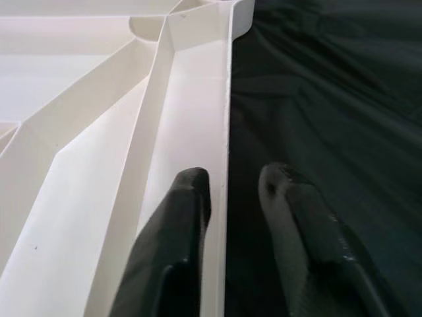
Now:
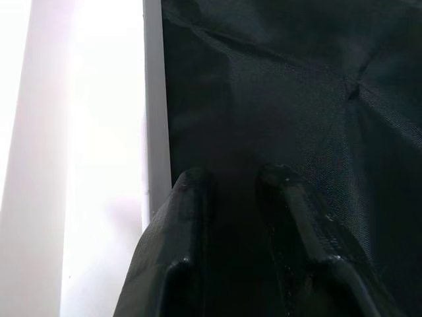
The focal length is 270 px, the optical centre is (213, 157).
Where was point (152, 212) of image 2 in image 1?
moved
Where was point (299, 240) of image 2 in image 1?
on the gripper
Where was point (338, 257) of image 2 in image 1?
on the gripper
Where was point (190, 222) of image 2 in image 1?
on the gripper
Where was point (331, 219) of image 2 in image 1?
on the gripper
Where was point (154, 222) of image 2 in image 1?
on the gripper
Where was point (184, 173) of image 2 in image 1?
on the gripper
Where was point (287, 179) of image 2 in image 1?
on the gripper
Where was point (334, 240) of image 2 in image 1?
on the gripper
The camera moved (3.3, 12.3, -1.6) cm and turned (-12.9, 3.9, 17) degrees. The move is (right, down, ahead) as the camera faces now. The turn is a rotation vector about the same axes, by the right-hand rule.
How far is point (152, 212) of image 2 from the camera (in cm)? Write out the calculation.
Same point in image 1: it moved, so can't triangulate
Depth by eye ≈ 8.8 cm
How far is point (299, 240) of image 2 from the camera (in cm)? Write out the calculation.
Same point in image 1: it moves with the camera, so can't triangulate
Depth by eye ≈ 6.1 cm
